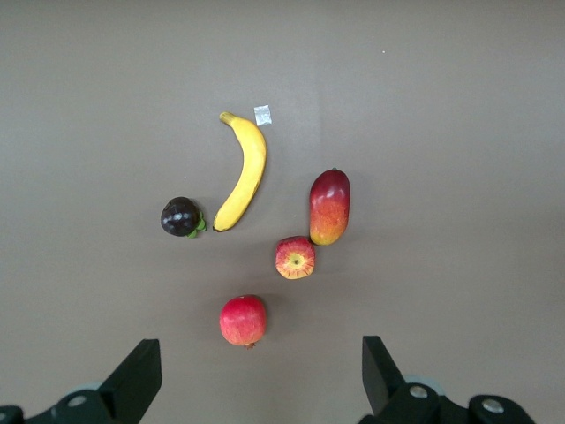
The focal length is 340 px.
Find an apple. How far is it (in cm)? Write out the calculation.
Position in the image: (295, 258)
Endpoints: (295, 236), (295, 278)
Size in pixels = 278 − 236 = 42 px
Real size ≈ 6.6 cm
Depth = focal length × real size / size in pixels = 340 × 6.6 / 42 = 53.4 cm
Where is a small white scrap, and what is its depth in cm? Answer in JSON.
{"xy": [261, 110], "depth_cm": 55.0}
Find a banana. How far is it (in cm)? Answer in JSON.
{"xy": [250, 137], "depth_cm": 52.9}
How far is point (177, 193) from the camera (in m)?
0.573
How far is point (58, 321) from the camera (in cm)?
61.2
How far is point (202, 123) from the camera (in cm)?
55.4
